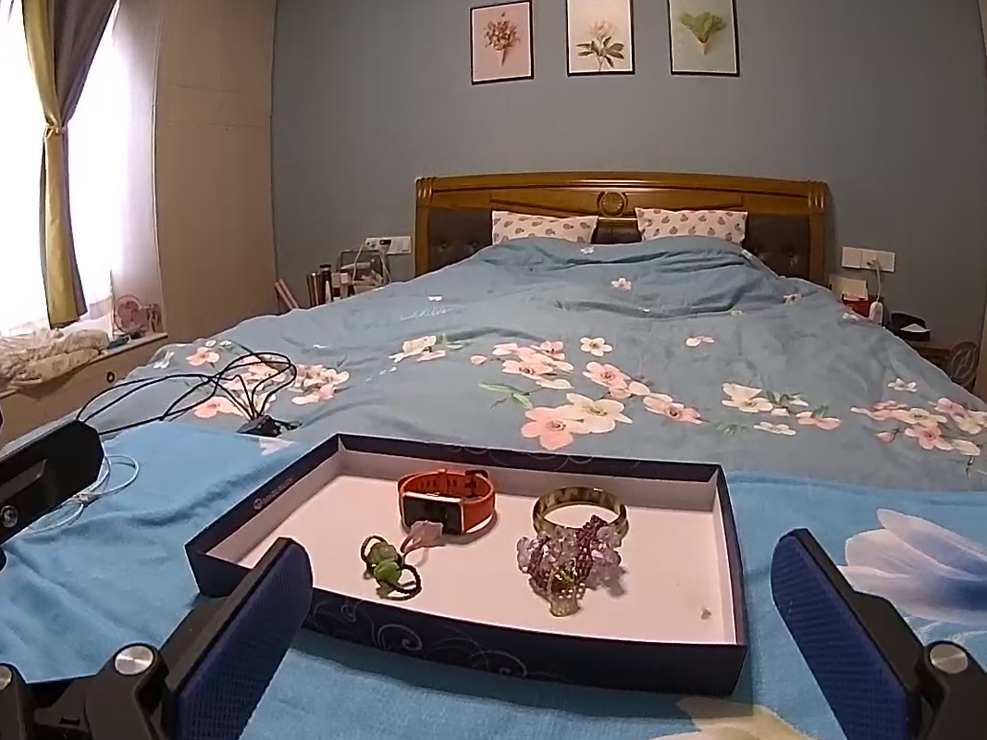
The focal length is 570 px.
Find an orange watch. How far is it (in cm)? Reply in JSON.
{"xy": [455, 501], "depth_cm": 34.6}
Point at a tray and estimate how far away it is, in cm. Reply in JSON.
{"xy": [676, 622], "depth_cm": 26.8}
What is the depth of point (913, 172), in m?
1.939
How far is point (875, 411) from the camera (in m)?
0.804
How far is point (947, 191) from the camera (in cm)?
191.1
